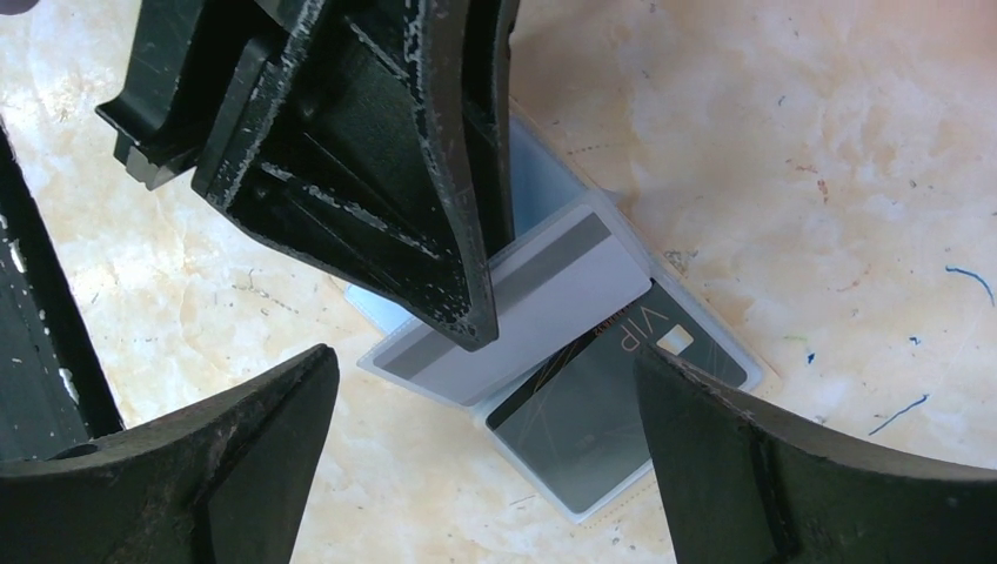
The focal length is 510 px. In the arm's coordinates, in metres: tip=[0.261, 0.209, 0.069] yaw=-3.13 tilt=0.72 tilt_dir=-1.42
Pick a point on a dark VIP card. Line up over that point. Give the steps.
Dark VIP card: at (566, 422)
Going straight down, the gripper lands at: (505, 314)
Gap right in the picture ≈ 0.026 m
Gap up in the picture ≈ -0.039 m
Picture right, in the arm's axes = (cos(yaw), sin(yaw)) = (cos(-3.13), sin(-3.13)) = (-1.000, -0.012)
Picture up, in the arm's axes = (-sin(yaw), cos(yaw)) = (0.012, -1.000)
Move = gap right × picture right + gap up × picture up = 0.026 × (-1.000, -0.012) + (-0.039) × (0.012, -1.000) = (-0.026, 0.039) m
Goal = tip + move = (0.261, 0.209) + (-0.026, 0.039) = (0.235, 0.248) m
Length of the move = √((-0.026)² + 0.039²) = 0.047 m
Lined up before the move (within 0.02 m)? 0.047 ≥ 0.02, so no
